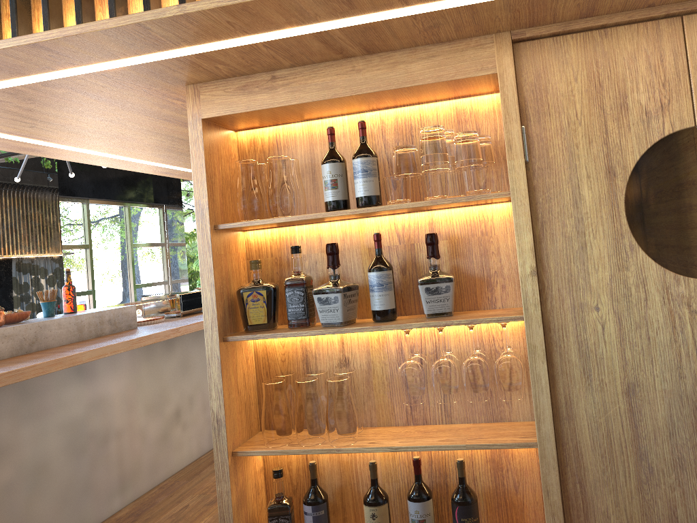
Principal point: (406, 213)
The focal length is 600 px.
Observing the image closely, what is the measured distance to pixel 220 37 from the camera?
1.67 metres

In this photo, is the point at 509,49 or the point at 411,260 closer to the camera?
the point at 509,49

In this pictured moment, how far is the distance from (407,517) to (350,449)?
39 cm

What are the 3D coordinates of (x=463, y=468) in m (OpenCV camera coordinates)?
(0.19, 0.83, 1.95)

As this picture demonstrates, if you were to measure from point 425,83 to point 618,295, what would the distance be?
2.86 feet

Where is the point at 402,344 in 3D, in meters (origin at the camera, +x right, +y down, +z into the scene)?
(-0.01, 0.46, 2.13)

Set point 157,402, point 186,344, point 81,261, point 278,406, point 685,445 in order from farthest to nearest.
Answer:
point 81,261 > point 186,344 > point 157,402 > point 278,406 > point 685,445

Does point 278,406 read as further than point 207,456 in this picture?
No

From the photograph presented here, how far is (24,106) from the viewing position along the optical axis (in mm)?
2134

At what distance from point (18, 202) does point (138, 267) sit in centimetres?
303

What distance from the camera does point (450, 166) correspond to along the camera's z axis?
1.99 meters

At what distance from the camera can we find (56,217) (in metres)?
8.17

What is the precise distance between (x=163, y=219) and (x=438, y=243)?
403 inches

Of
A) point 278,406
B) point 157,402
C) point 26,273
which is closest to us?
point 278,406

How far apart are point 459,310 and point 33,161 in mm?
7767

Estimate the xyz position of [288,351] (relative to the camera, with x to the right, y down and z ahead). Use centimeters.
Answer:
(-43, 51, 222)

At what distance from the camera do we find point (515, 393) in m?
1.86

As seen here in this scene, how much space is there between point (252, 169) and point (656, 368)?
1420 mm

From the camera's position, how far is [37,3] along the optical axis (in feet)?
5.56

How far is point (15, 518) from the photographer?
2936 millimetres

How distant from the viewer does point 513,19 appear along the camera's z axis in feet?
5.75

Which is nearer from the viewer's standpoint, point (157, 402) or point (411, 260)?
point (411, 260)

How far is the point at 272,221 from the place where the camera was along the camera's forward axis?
6.62ft
